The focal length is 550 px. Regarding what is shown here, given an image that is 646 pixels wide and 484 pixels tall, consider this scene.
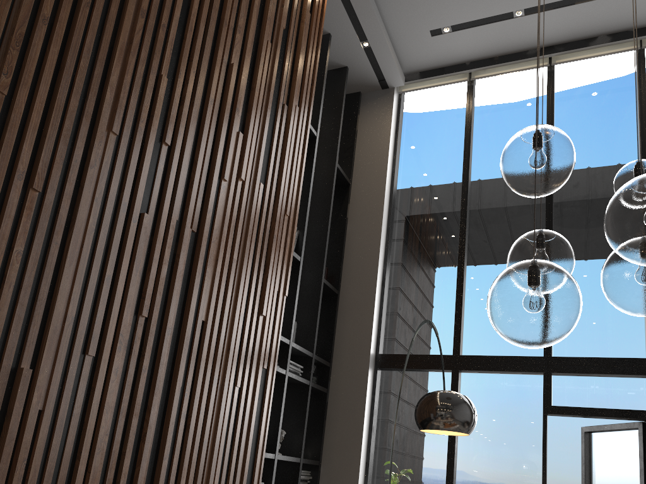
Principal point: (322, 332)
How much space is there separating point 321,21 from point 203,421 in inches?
158

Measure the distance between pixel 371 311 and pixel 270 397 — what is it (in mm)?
1922

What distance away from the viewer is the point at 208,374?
11.9ft

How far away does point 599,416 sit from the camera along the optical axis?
4913 millimetres

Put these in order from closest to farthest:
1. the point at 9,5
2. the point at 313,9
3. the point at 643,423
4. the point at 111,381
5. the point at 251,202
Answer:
the point at 9,5
the point at 111,381
the point at 251,202
the point at 643,423
the point at 313,9

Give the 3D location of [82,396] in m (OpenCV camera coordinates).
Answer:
(-1.18, 0.32, 2.72)

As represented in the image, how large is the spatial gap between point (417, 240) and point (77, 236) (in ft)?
13.9

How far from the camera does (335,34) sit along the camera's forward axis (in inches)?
232

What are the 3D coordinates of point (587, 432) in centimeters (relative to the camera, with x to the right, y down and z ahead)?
(267, 102, 556)

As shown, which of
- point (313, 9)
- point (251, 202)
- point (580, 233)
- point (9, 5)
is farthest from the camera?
point (580, 233)

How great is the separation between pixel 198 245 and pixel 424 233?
3.33m

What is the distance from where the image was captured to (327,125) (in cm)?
621

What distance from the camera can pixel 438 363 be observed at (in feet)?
18.5

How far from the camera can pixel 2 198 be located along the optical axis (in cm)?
235

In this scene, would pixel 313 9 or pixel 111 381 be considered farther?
pixel 313 9

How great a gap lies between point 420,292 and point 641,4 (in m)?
3.49

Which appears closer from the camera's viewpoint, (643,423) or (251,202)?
(251,202)

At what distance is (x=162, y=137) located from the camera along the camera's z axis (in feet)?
10.7

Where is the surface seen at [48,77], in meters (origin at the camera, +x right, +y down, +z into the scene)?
(-1.26, -1.16, 2.52)

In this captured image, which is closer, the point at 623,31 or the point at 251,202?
the point at 251,202

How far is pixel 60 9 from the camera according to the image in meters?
2.59

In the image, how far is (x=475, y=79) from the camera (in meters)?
6.47

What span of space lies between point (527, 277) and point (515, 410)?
166 inches
